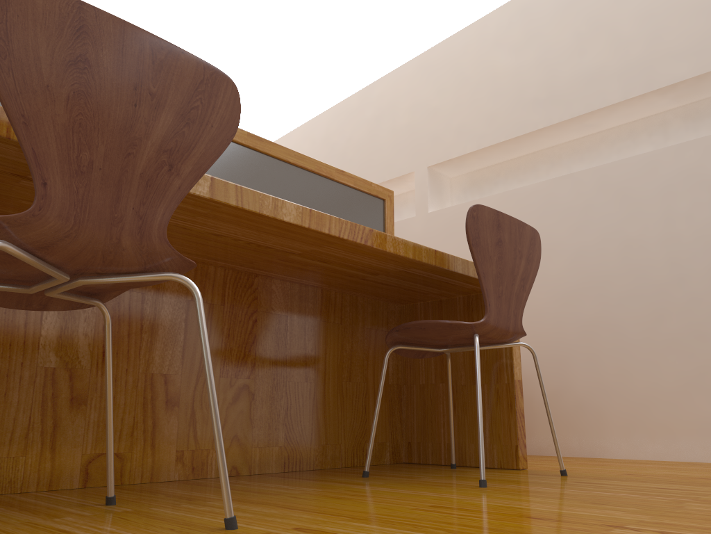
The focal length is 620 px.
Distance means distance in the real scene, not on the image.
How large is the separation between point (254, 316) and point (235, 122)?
0.87 meters

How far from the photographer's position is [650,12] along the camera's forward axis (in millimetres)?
2614

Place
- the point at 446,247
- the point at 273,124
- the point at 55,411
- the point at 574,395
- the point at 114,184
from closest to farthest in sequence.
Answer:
the point at 114,184 → the point at 55,411 → the point at 574,395 → the point at 446,247 → the point at 273,124

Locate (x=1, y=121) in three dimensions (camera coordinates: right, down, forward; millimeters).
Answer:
(-532, -219, 927)

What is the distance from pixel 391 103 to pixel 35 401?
2.74 m

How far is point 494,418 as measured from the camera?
1.93m

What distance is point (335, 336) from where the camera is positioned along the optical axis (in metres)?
2.01

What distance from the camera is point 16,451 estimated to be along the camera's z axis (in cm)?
127

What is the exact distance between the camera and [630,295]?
8.08 ft

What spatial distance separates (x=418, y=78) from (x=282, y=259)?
220 cm

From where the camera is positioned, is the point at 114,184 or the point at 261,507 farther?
the point at 261,507

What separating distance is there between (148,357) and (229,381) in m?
0.25

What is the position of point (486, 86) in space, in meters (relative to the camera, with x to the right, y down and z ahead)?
(0.67, -0.92, 3.14)

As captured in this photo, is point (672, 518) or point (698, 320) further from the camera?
point (698, 320)

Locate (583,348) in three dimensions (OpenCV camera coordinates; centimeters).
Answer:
(95, 34, 256)

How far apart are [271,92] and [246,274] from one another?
126 inches

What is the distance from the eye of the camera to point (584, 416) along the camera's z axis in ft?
8.22

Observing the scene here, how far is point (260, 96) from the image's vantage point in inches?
188

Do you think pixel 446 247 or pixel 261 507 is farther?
pixel 446 247

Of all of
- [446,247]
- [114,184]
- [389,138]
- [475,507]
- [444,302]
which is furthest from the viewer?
[389,138]

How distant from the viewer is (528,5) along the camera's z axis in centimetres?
305

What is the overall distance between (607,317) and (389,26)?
2354 mm

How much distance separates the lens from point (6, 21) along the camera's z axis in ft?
2.47
